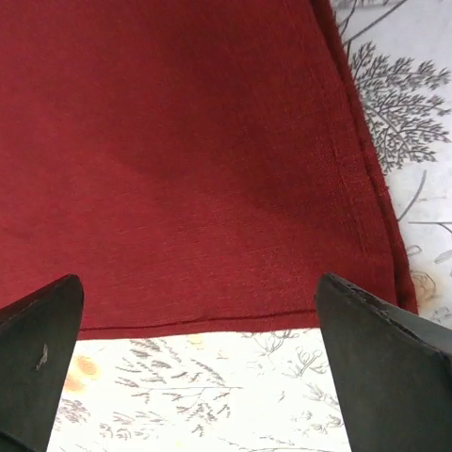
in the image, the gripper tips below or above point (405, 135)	Below
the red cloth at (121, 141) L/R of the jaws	Left
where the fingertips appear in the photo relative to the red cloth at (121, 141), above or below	Below
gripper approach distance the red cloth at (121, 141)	0.077m
